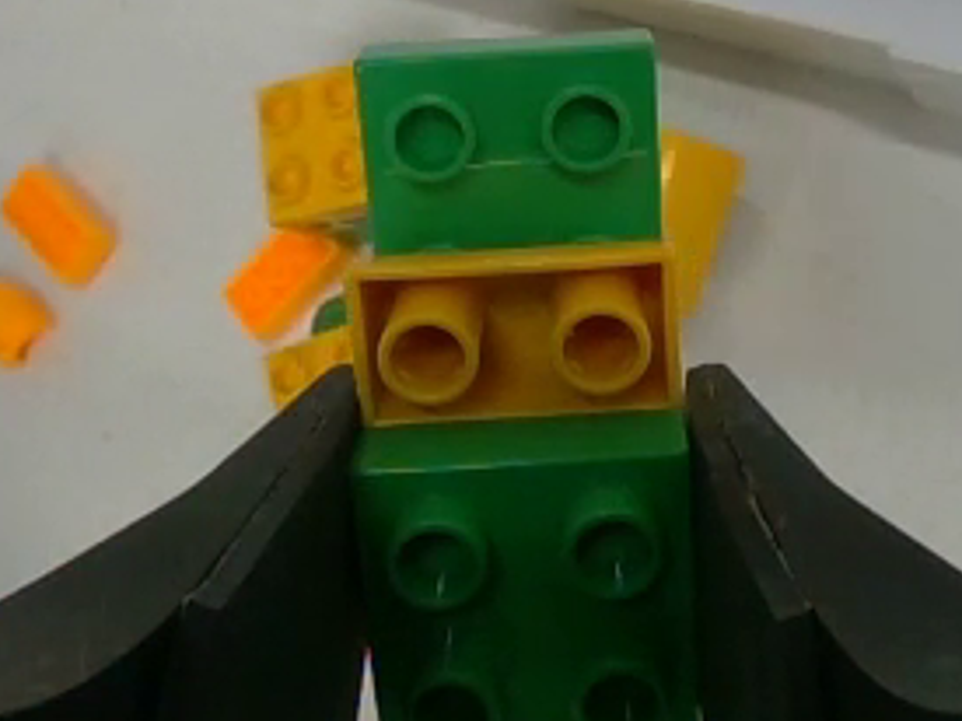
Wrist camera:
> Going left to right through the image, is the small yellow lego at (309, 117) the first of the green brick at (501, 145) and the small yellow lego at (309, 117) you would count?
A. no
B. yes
B
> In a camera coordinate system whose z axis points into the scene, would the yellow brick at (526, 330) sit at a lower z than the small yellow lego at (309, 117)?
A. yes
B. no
A
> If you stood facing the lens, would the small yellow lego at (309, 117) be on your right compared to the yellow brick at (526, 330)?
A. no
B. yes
B
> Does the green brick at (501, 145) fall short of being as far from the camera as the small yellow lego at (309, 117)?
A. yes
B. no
A
